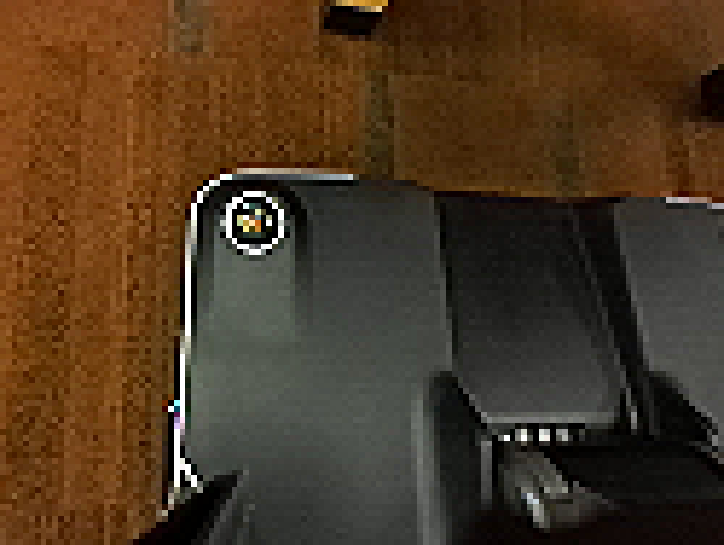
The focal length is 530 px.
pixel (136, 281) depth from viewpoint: 68.5 cm
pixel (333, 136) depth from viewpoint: 80.1 cm
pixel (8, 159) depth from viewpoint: 67.2 cm
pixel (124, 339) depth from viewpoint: 66.8 cm
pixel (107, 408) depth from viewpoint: 64.9 cm
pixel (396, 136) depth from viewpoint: 83.7 cm
